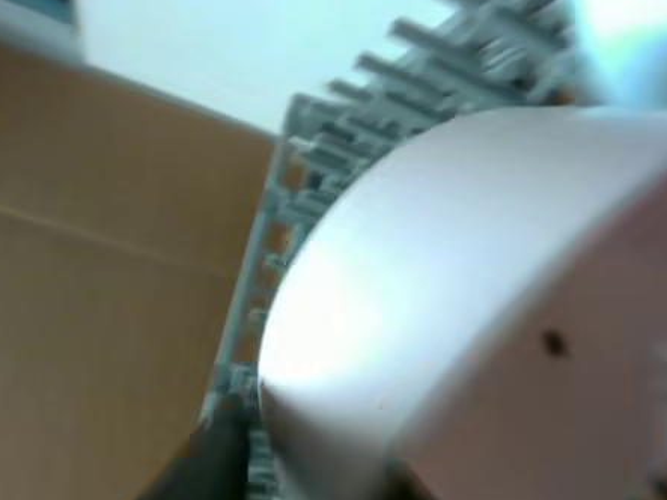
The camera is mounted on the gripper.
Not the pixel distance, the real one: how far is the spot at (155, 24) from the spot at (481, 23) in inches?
13.8 inches

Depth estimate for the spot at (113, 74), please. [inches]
25.3 inches

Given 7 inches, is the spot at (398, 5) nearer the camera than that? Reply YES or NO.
NO

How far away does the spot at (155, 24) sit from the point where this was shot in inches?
20.4 inches

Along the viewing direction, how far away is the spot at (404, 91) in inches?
16.1 inches

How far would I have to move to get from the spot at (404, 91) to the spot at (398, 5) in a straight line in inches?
2.9 inches

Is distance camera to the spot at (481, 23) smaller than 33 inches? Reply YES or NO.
YES

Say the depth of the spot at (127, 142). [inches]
25.4 inches

